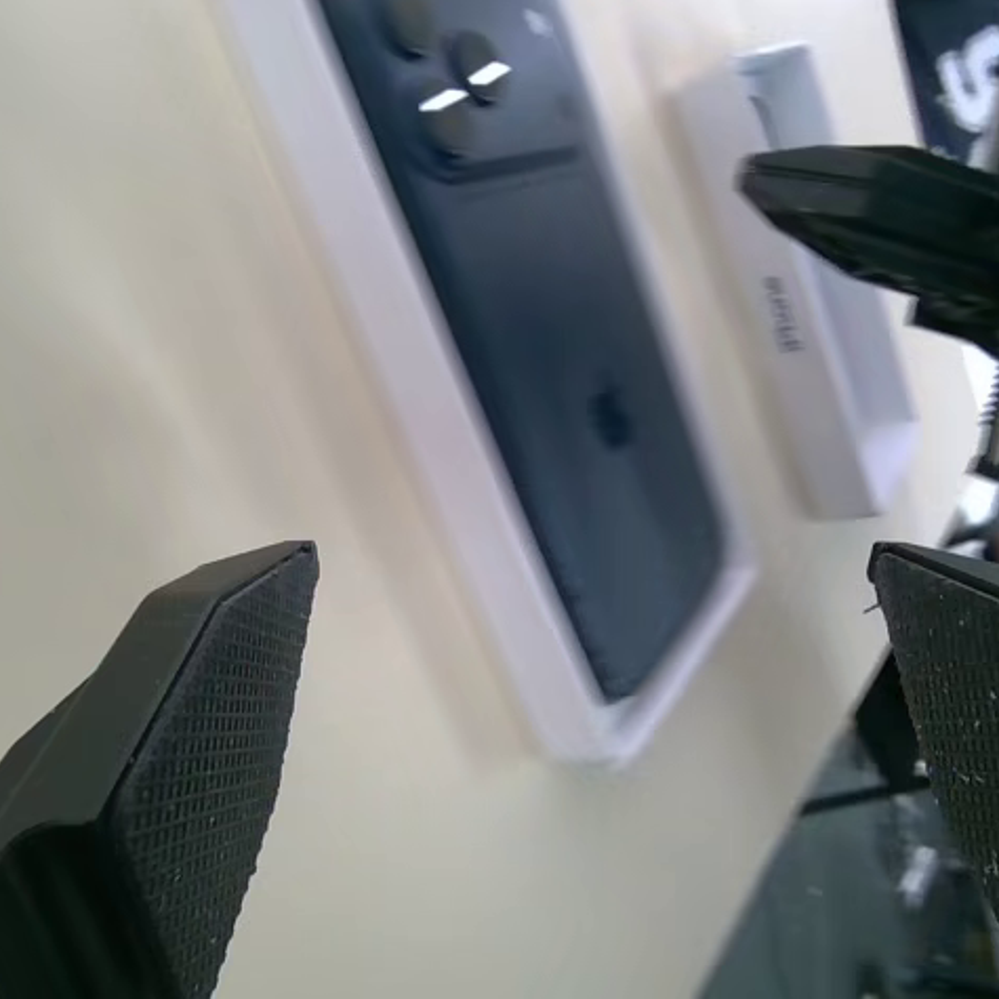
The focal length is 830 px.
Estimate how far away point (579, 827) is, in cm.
20.3
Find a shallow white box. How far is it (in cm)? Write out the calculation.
Location: (844, 398)
Opposite edges: (736, 60), (882, 512)
Apparent size = √((882 - 736)² + (512 - 60)²) = 475 px
Physical size ≈ 18.1 cm
Distance = focal length × physical size / apparent size = 830 × 18.1 / 475 = 31.6 cm
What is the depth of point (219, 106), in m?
0.154
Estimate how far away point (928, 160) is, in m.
0.210
